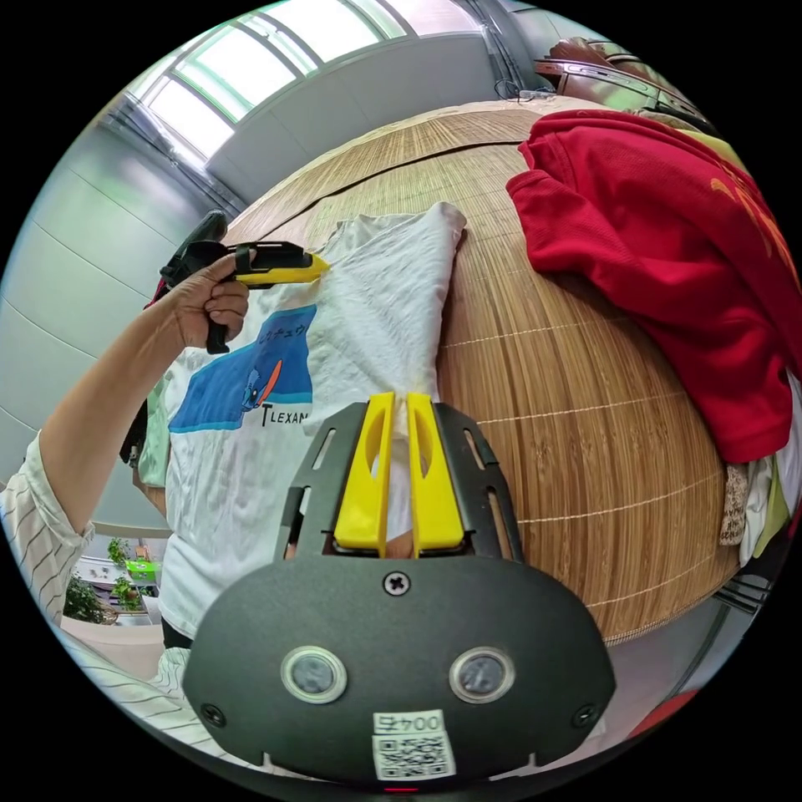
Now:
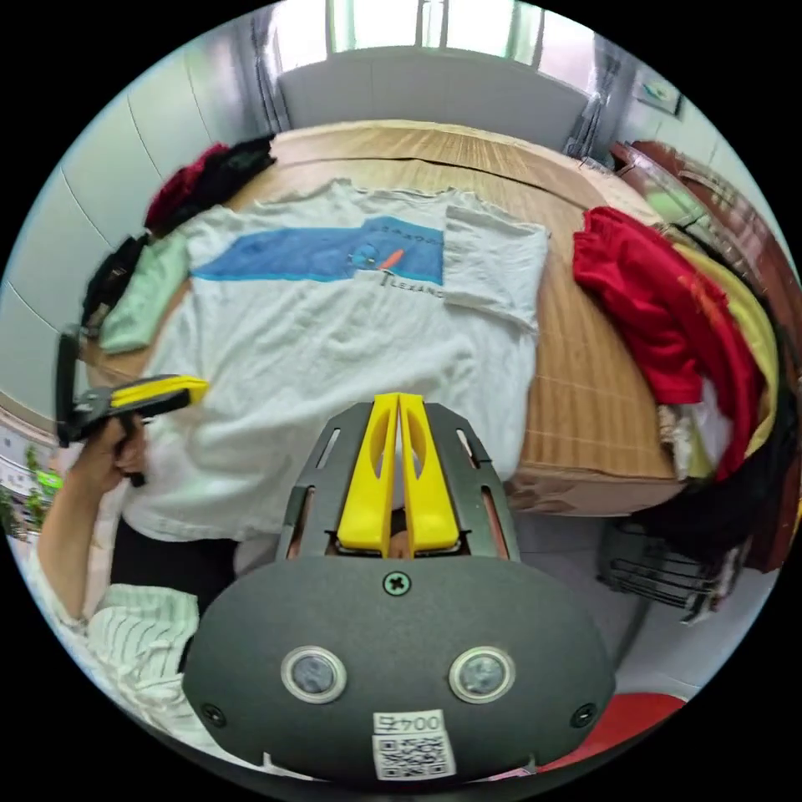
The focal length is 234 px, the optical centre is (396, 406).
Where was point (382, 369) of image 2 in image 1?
[269, 537]
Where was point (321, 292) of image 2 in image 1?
[228, 446]
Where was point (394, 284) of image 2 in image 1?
[274, 418]
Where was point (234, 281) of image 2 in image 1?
[191, 432]
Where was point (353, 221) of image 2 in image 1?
[253, 332]
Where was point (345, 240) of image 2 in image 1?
[246, 364]
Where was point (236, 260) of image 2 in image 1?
[190, 407]
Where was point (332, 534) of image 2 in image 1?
on the gripper
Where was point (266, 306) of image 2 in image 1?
[208, 461]
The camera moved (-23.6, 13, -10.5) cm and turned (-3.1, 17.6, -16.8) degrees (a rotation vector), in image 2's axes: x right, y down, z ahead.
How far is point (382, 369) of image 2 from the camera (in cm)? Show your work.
Same point in image 1: (269, 537)
Lens distortion: too large to triangulate
Depth ~ 28.1 cm
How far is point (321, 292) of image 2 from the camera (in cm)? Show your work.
Same point in image 1: (228, 446)
Lens distortion: too large to triangulate
Depth ~ 32.6 cm
